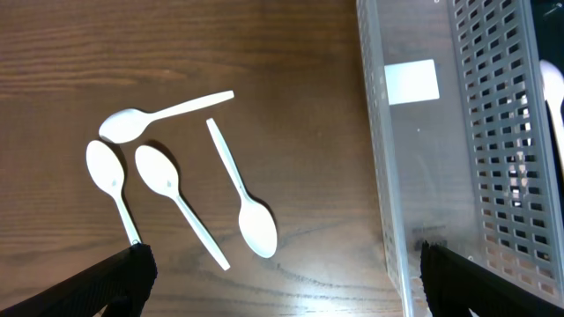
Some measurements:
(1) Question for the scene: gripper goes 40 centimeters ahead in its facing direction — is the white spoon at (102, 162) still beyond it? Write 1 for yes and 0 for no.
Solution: 0
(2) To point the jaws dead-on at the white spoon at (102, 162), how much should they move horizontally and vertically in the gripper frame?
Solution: Move 21.0 centimeters left and 7.6 centimeters down.
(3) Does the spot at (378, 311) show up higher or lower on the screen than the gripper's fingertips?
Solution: The spot at (378, 311) is lower in the frame.
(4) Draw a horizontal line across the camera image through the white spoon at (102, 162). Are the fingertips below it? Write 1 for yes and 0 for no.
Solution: 1.
